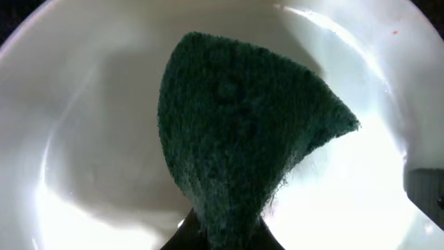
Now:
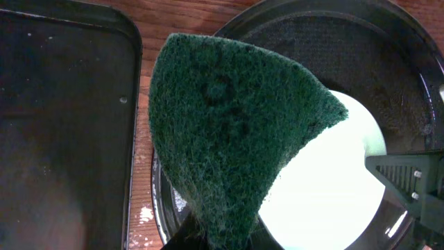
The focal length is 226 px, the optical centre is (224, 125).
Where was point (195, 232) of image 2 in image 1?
on the gripper
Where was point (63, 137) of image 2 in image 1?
out of view
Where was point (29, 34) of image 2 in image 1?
out of view
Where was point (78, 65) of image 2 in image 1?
out of view
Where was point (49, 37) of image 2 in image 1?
out of view
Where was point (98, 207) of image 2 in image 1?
out of view
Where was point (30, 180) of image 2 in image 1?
out of view
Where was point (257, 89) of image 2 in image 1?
moved
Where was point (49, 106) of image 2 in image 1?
out of view
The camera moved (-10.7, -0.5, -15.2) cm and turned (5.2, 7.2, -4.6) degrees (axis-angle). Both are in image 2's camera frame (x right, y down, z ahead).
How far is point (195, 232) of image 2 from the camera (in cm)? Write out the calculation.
Same point in image 1: it moves with the camera, so can't triangulate
Depth ≈ 6.2 cm
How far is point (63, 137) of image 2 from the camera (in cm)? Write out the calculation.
Same point in image 1: out of view, so can't triangulate
Depth ≈ 18.8 cm
